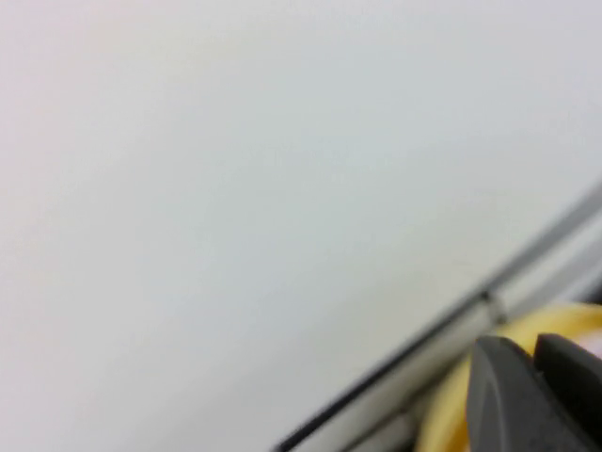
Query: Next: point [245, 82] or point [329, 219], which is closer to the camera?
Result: Point [245, 82].
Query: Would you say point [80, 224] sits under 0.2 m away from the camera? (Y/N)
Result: N.
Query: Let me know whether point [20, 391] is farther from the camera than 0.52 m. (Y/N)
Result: N.
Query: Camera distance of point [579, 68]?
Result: 0.398 m.
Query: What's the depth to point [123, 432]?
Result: 0.362 m.
